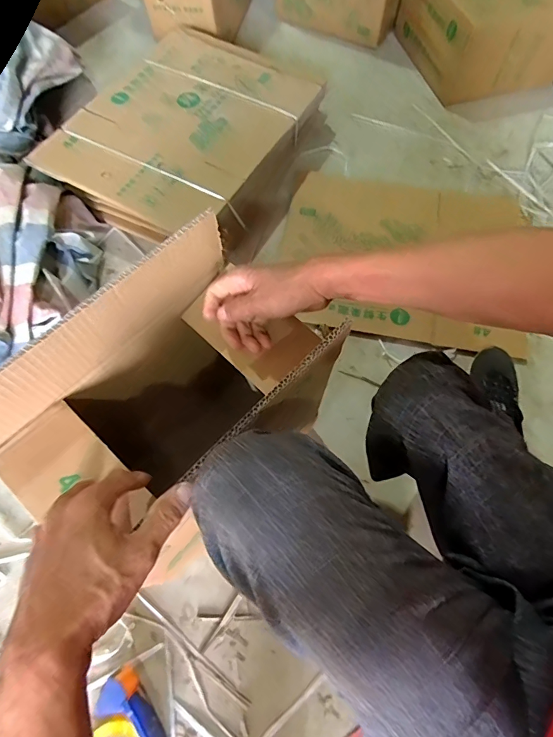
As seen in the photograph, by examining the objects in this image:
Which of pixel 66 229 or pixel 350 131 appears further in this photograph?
pixel 350 131

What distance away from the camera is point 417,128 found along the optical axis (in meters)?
1.18

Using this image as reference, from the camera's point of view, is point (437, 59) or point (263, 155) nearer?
point (263, 155)

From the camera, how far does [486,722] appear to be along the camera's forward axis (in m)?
0.29

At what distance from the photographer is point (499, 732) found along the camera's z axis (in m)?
0.29

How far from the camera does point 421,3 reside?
115.3 centimetres

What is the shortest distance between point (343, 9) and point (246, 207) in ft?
2.71

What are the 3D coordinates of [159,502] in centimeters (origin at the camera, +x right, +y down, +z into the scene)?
(-9.0, 10.3, 32.7)

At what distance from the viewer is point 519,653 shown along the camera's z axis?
0.32 metres

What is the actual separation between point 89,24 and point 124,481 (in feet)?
5.28

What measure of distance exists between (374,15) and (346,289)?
1257 mm

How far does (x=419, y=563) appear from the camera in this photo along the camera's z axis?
1.060ft

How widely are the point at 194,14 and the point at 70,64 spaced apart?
0.36 metres

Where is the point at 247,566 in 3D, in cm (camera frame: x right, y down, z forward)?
(-2.0, 13.6, 29.3)

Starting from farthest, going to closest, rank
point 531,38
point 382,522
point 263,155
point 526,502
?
point 531,38
point 263,155
point 526,502
point 382,522

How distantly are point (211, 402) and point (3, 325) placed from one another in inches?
15.66

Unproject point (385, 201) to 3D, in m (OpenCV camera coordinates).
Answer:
(0.263, -0.405, 1.032)

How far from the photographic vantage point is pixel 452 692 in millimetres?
283

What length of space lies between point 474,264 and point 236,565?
293 mm

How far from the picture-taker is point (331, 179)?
1.03 m

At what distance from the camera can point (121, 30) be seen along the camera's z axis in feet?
4.28

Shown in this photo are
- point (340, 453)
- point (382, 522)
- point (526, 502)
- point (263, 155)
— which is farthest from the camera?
point (263, 155)

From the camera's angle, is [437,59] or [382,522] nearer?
[382,522]
